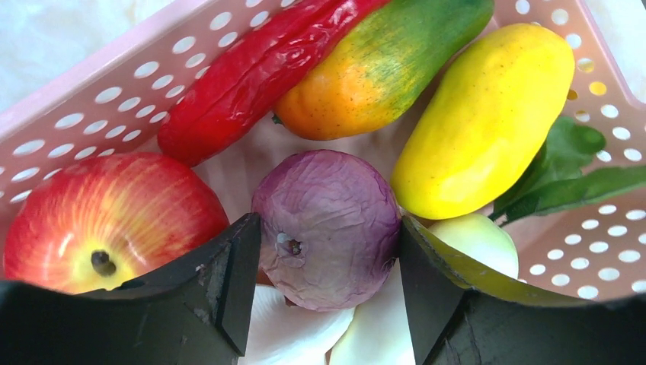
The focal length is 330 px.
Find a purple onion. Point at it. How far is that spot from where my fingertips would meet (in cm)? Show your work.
Where the fingertips would meet: at (328, 225), depth: about 14.9 cm
Purple onion: at (324, 203), depth: about 12.0 cm
Ahead = object depth - fingertip depth = 12.0 - 14.9 = -2.9 cm
Right of the fingertips: about -0.2 cm
Down from the fingertips: about -1.2 cm
Total distance = sqrt(ahead^2 + right^2 + down^2) = sqrt((-2.9)^2 + (-0.2)^2 + (-1.2)^2) = 3.1 cm
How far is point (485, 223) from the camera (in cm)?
16.8
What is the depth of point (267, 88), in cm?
14.3
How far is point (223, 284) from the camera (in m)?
0.095
